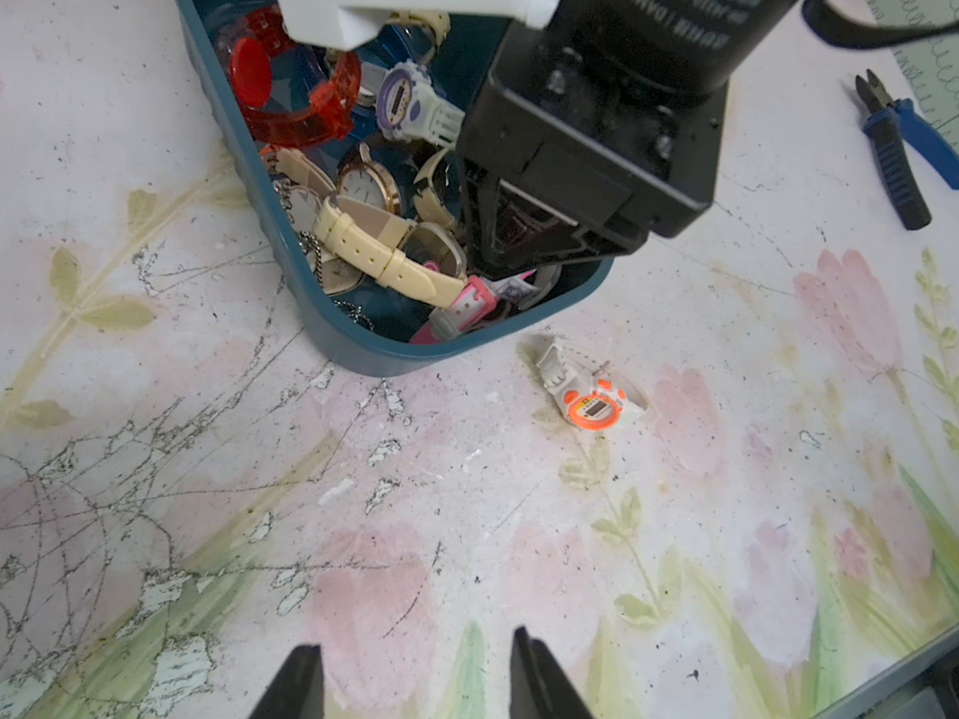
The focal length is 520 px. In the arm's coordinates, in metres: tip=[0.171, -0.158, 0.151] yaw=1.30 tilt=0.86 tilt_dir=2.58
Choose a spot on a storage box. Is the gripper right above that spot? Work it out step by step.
Storage box: pixel (387, 354)
Going straight down, the gripper lands at: (313, 620)
Gap right in the picture ≈ 0.012 m
Gap up in the picture ≈ 0.091 m
Picture right, in the arm's axes = (cos(yaw), sin(yaw)) = (cos(1.30), sin(1.30)) = (0.267, 0.964)
Picture up, in the arm's axes = (-sin(yaw), cos(yaw)) = (-0.964, 0.267)
Move = gap right × picture right + gap up × picture up = 0.012 × (0.267, 0.964) + 0.091 × (-0.964, 0.267) = (-0.085, 0.036) m
Goal = tip + move = (0.171, -0.158) + (-0.085, 0.036) = (0.086, -0.122) m
Distance to move = √((-0.085)² + 0.036²) = 0.092 m
Lined up (within 0.02 m)? 0.092 ≥ 0.02, so no
